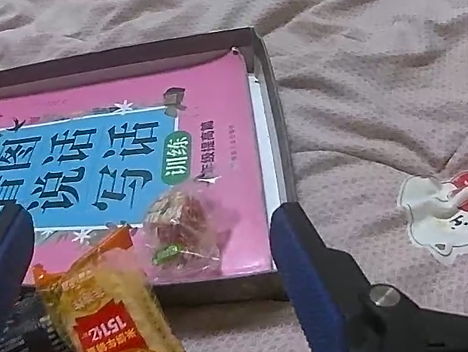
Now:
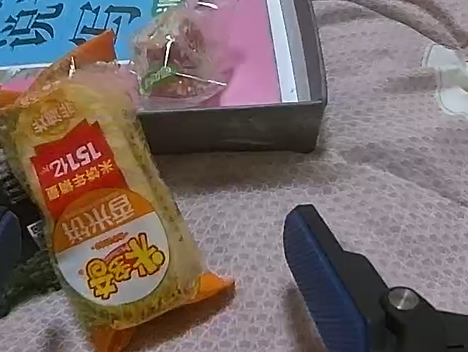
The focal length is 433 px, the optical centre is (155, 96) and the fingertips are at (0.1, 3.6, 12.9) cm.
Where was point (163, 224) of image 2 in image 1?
out of view
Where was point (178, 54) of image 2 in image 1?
[182, 233]
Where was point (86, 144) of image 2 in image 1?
[115, 317]
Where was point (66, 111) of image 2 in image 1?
[98, 294]
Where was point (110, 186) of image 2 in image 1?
[134, 346]
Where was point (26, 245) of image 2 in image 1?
out of view
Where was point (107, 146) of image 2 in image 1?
[130, 318]
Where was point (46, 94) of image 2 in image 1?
[82, 281]
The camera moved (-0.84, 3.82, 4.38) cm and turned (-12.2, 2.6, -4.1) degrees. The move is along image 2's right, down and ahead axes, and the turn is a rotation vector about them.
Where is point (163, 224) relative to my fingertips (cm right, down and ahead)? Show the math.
Match in image 1: out of view, so can't triangulate
Depth ≈ 12.4 cm
Right of the camera = (x - centre x) * depth / focal length = (163 - 155) * 12.4 / 433 = 0.2 cm
Down from the camera = (y - centre y) * depth / focal length = (224 - 96) * 12.4 / 433 = 3.7 cm
From the fingertips = (right, down, depth) - fingertips = (0.2, 3.7, 12.4) - (0.1, 3.6, 12.9) = (0.1, 0.1, -0.5) cm
Between the fingers? yes
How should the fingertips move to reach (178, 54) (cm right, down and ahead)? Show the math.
Match in image 1: (182, 233)
Lens distortion: small
Corrected for the turn = (182, 233) rotated by (12.2, -2.6, 4.1) degrees = (155, 137)
Disparity in y = 137 - 54 = 83 px
Pixels from centre = 137 - 96 = 41 px
Depth = (focal length * move down - pixels from centre * move ahead) / disparity = (433 * 3.82 - 41 * 4.38) / 83 = (1654.06 - 179.58) / 83 = 1474.48 / 83 = 17.8 cm
Right of the camera = (x - centre x) * depth / focal length = (178 - 155) * 17.8 / 433 = 0.9 cm
Down from the camera = (y - centre y) * depth / focal length = (54 - 96) * 17.8 / 433 = -1.7 cm
From the fingertips = (right, down, depth) - fingertips = (0.9, -1.7, 17.8) - (0.1, 3.6, 12.9) = (0.8, -5.3, 4.9) cm
Between the fingers? no
